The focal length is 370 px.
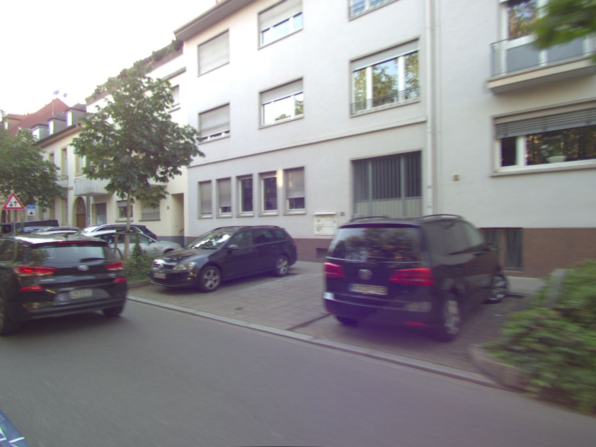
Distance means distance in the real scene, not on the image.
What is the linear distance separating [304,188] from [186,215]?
7.35 meters

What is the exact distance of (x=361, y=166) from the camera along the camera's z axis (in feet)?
43.5

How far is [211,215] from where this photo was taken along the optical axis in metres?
17.0

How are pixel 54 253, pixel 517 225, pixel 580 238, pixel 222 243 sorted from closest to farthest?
pixel 54 253
pixel 580 238
pixel 517 225
pixel 222 243

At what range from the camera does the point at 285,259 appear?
35.3ft

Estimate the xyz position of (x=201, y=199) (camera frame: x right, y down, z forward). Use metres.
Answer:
(-4.64, -1.11, 17.61)

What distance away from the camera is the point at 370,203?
1217 cm

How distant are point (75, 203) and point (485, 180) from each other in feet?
91.0

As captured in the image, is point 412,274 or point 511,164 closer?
point 412,274

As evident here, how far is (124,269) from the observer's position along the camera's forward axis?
18.9 ft

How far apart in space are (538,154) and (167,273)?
43.3 feet

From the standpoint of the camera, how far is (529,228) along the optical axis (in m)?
9.25

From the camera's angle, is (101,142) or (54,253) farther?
(101,142)

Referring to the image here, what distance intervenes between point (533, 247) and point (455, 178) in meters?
2.49

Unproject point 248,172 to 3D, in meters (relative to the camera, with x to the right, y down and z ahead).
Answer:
(-2.08, -2.08, 15.43)

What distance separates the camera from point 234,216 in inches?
631

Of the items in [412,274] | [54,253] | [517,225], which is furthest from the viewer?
[517,225]

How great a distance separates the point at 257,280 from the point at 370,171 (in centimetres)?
629

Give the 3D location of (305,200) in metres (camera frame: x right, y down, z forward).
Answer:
(0.26, -0.80, 13.57)

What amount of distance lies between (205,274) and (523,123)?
850 centimetres

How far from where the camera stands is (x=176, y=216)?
1941cm

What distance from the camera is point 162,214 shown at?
19608 mm
